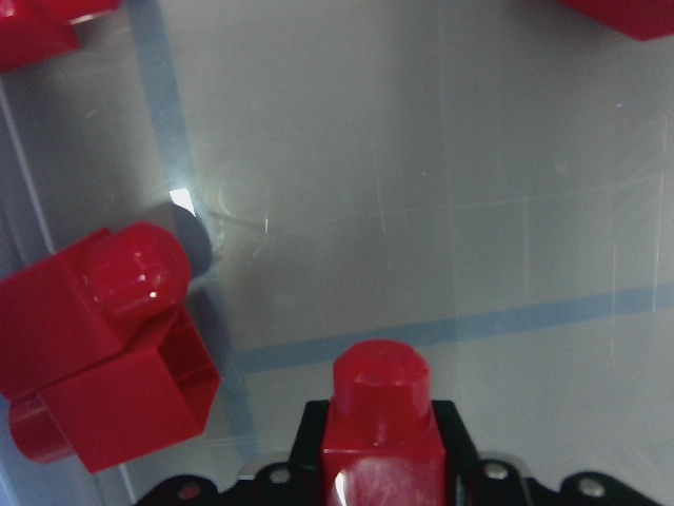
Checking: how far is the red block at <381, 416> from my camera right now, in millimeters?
122 mm.
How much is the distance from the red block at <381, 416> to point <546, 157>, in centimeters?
11 cm.
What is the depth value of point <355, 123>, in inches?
6 in.
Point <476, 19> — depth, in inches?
6 in.
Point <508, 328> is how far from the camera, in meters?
0.19 m.
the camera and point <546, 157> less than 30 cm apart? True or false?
True.
